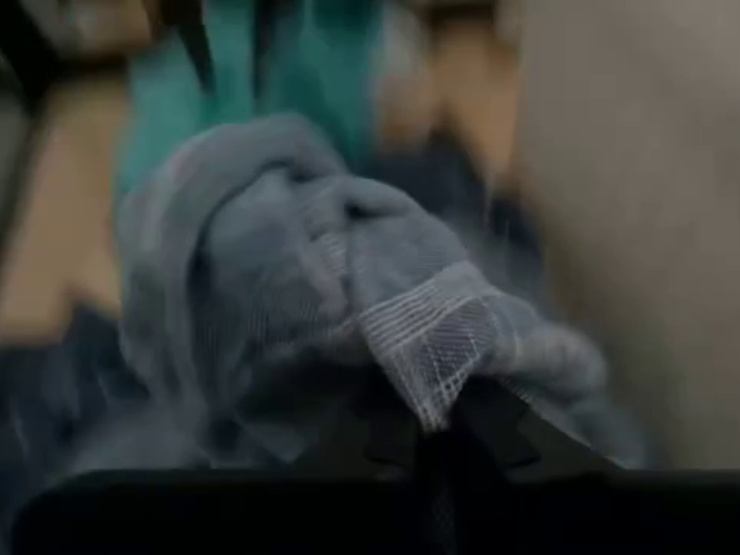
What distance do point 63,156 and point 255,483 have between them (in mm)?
618

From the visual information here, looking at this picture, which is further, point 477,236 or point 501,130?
point 501,130

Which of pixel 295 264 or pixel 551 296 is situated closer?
pixel 295 264

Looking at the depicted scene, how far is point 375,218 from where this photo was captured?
0.114 m

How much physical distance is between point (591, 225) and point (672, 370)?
9.2 centimetres

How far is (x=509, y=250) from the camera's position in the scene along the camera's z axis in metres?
0.355

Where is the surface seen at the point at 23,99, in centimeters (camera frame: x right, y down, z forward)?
(-42.2, -21.7, 60.5)

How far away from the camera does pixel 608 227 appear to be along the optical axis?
272 millimetres

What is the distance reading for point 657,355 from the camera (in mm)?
246

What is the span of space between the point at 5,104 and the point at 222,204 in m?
0.663

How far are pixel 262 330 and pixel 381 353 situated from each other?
3.4 cm

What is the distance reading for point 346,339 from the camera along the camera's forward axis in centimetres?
9.6

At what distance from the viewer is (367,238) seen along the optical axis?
10.9 centimetres

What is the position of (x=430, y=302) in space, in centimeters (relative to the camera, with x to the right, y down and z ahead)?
(1.1, 0.5, 9.3)

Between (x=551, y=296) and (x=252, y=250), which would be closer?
(x=252, y=250)

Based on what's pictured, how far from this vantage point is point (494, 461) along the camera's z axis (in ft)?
0.197

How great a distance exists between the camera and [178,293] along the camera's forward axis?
0.403 feet

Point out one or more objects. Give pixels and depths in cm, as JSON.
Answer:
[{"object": "striped garment", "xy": [307, 232], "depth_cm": 11.1}]
